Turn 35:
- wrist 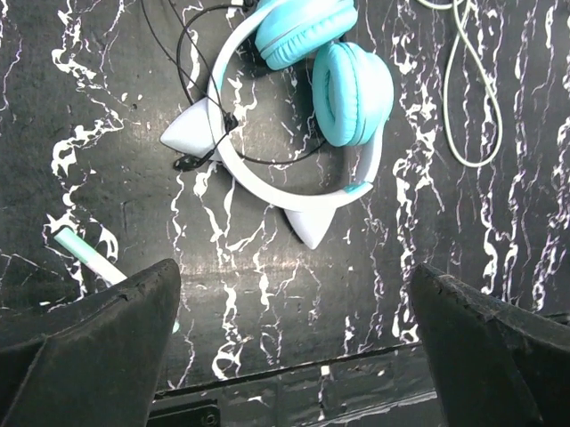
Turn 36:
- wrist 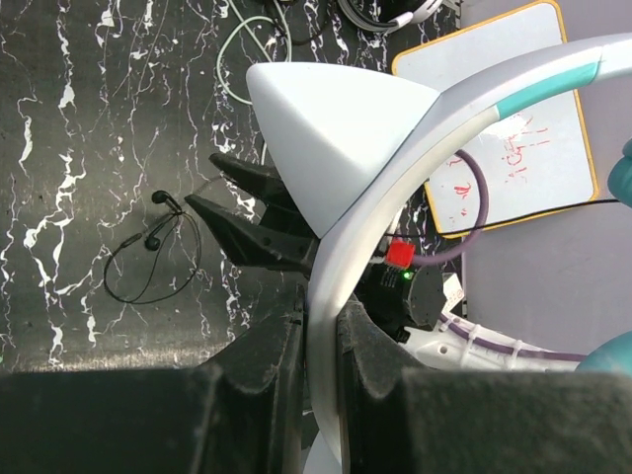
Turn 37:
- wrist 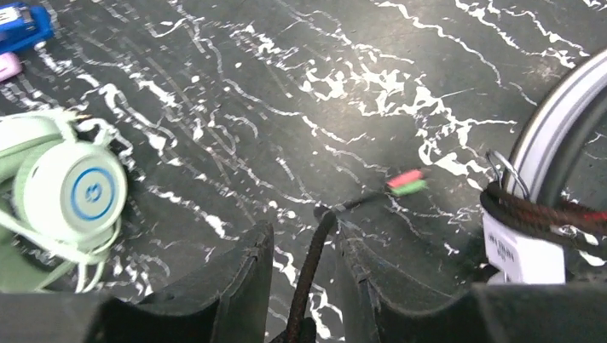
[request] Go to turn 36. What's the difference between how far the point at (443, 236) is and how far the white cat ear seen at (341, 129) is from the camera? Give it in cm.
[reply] 70.7 cm
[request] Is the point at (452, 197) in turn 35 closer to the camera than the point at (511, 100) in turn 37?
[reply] No
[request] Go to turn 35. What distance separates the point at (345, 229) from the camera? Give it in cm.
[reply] 40.3 cm
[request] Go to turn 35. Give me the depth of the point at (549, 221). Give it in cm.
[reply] 53.0 cm
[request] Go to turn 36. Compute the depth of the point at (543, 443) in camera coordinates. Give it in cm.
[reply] 3.0 cm
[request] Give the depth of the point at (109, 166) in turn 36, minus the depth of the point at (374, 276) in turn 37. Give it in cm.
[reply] 41.8 cm
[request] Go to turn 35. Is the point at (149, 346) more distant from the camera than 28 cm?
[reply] No
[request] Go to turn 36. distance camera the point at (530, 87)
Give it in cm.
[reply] 9.3 cm
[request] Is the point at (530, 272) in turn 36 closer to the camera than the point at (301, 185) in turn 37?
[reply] No
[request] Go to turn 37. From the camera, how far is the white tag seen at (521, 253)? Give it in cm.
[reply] 14.7 cm
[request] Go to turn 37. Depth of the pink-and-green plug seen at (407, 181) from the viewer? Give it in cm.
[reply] 36.2 cm
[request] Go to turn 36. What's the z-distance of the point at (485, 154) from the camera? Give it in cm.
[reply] 75.6 cm
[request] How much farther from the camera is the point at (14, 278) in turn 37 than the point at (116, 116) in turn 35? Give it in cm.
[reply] 10.8 cm
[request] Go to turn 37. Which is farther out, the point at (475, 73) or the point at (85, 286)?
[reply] The point at (85, 286)
